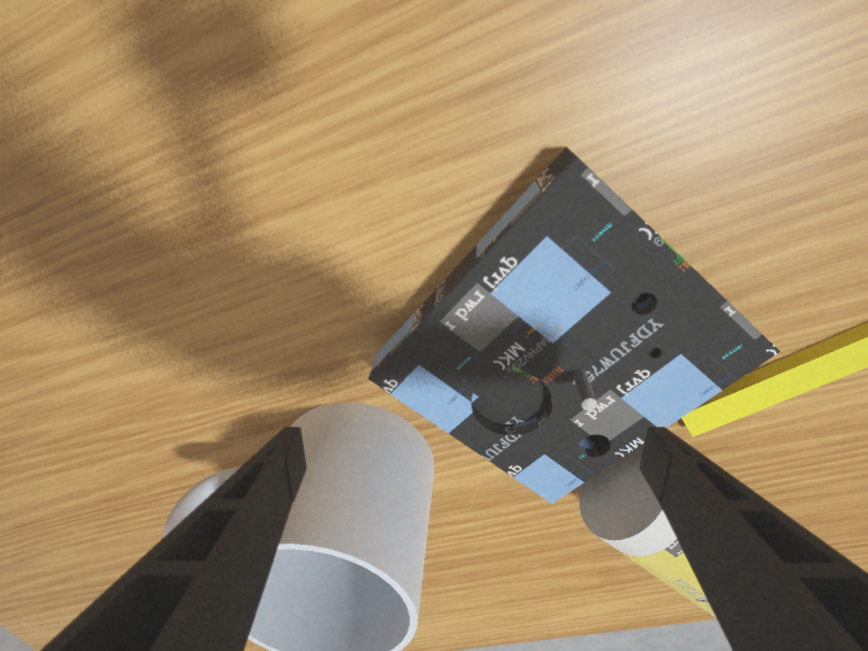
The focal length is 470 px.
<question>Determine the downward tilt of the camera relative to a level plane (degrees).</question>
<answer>60 deg</answer>
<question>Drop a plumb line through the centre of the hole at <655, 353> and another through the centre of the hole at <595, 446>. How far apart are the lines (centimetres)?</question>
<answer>5.3 centimeters</answer>
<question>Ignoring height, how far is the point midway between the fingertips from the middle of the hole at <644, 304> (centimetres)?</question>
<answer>6.7 centimeters</answer>
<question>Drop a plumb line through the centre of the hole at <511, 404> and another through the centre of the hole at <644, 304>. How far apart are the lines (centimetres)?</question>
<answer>6.8 centimeters</answer>
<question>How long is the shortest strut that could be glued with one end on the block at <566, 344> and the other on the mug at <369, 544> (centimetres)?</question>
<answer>2.3 centimeters</answer>
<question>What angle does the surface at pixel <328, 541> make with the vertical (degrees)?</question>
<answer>1 deg</answer>
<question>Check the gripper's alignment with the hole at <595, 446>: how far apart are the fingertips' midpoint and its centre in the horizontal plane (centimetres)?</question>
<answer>7.4 centimeters</answer>
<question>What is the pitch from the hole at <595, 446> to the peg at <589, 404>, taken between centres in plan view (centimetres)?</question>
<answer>4.0 centimeters</answer>
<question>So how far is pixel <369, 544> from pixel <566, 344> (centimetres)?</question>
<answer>10.8 centimeters</answer>
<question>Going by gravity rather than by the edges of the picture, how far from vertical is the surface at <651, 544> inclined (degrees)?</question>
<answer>89 deg</answer>
